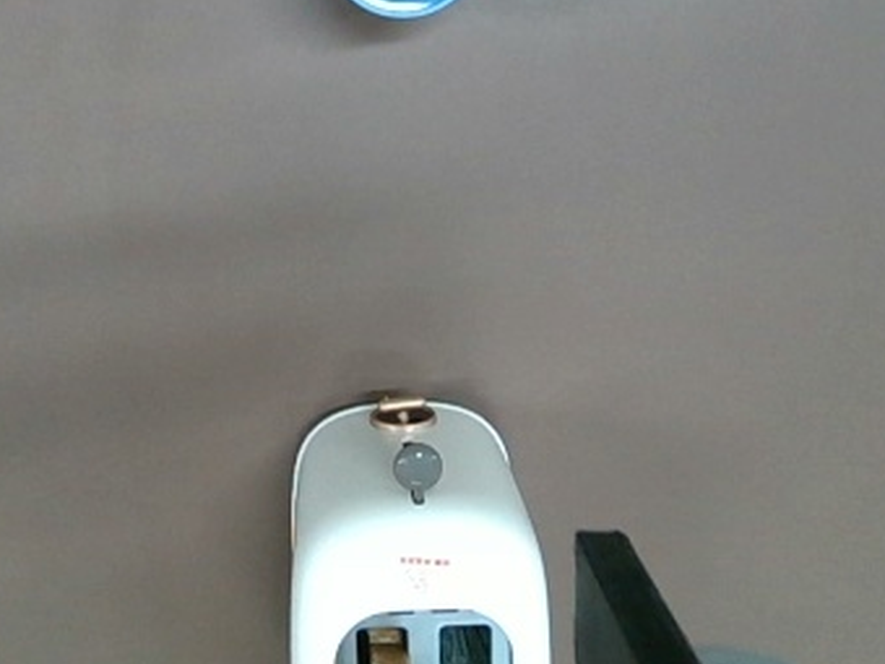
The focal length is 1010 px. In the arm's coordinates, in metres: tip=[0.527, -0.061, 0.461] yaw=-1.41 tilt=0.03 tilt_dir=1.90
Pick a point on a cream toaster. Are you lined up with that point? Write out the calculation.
Cream toaster: pixel (420, 602)
Spot straight below the gripper: (338, 192)
Gap right in the picture ≈ 0.041 m
Gap up in the picture ≈ -0.183 m
Picture right, in the arm's axes = (cos(yaw), sin(yaw)) = (cos(-1.41), sin(-1.41)) = (0.160, -0.987)
Picture up, in the arm's axes = (-sin(yaw), cos(yaw)) = (0.987, 0.160)
Move = gap right × picture right + gap up × picture up = 0.041 × (0.160, -0.987) + (-0.183) × (0.987, 0.160) = (-0.174, -0.070) m
New position = tip + move = (0.527, -0.061) + (-0.174, -0.070) = (0.353, -0.131) m
Length of the move = √((-0.174)² + (-0.070)²) = 0.188 m
Lined up (within 0.02 m)? 0.188 ≥ 0.02, so no
